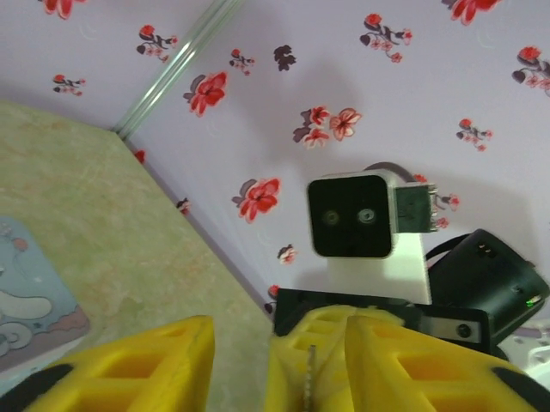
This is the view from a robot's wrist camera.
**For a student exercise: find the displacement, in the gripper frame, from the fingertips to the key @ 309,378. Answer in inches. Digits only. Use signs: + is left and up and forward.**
[-0.4, -0.7, -0.3]

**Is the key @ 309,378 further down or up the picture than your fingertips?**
down

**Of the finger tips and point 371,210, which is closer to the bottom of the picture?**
the finger tips

